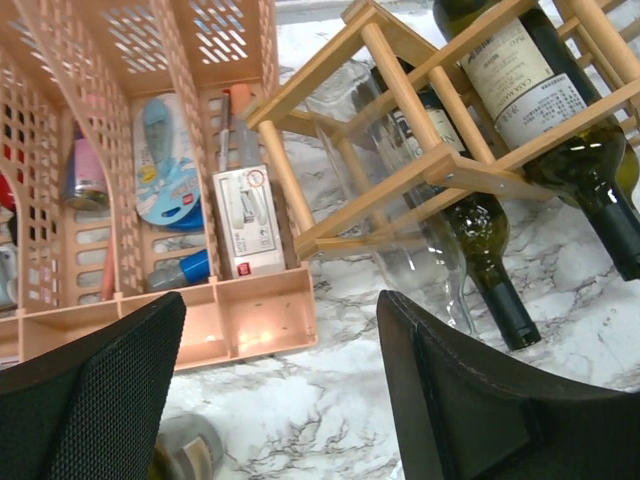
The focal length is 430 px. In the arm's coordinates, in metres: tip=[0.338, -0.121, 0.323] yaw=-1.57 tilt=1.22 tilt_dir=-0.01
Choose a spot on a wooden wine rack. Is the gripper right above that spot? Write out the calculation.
Wooden wine rack: at (375, 30)
Going straight down, the gripper lands at: (278, 366)
Gap right in the image ≈ 0.059 m
Gap up in the image ≈ 0.189 m
Image right, in the arm's axes = (cos(yaw), sin(yaw)) = (cos(-1.57), sin(-1.57)) = (0.001, -1.000)
Image up, in the arm's axes = (-sin(yaw), cos(yaw)) = (1.000, 0.001)
Move = gap right × image right + gap up × image up = 0.059 × (0.001, -1.000) + 0.189 × (1.000, 0.001) = (0.189, -0.059) m
Goal = tip + move = (0.338, -0.121) + (0.189, -0.059) = (0.527, -0.180) m
Length of the move = √(0.189² + (-0.059)²) = 0.198 m
Lined up (within 0.02 m)? 0.198 ≥ 0.02, so no
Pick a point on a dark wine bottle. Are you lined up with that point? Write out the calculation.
Dark wine bottle: at (534, 87)
Going straight down, the gripper lands at: (278, 366)
Gap right in the image ≈ 0.193 m
Gap up in the image ≈ 0.192 m
Image right, in the arm's axes = (cos(yaw), sin(yaw)) = (cos(-1.57), sin(-1.57)) = (0.001, -1.000)
Image up, in the arm's axes = (-sin(yaw), cos(yaw)) = (1.000, 0.001)
Move = gap right × image right + gap up × image up = 0.193 × (0.001, -1.000) + 0.192 × (1.000, 0.001) = (0.192, -0.193) m
Goal = tip + move = (0.338, -0.121) + (0.192, -0.193) = (0.530, -0.314) m
Length of the move = √(0.192² + (-0.193)²) = 0.272 m
Lined up (within 0.02 m)? 0.272 ≥ 0.02, so no
